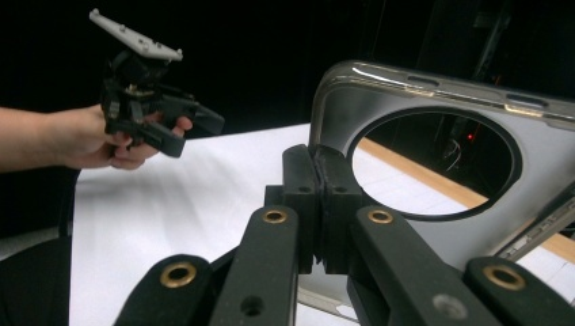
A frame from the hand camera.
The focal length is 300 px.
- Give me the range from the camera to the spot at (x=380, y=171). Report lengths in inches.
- around 20.7 inches
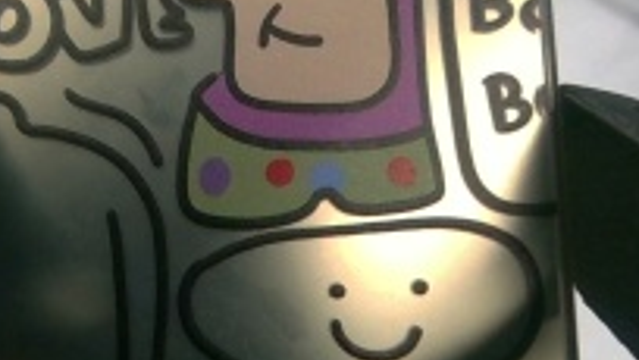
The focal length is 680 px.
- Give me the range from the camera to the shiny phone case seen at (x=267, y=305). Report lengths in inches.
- around 3.2 inches
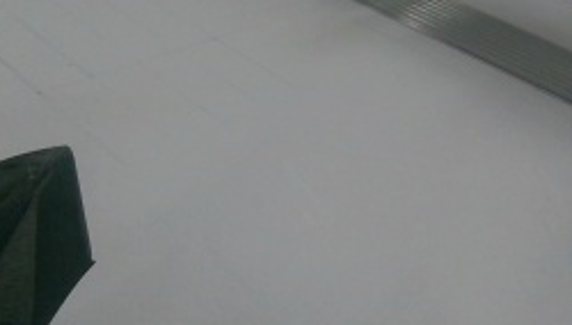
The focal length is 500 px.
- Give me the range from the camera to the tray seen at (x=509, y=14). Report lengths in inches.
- around 17.5 inches
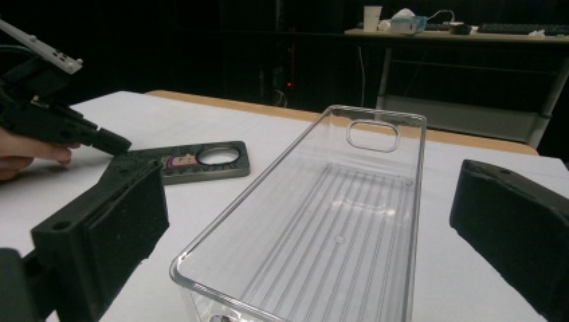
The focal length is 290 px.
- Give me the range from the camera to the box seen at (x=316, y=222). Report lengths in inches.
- around 10.4 inches
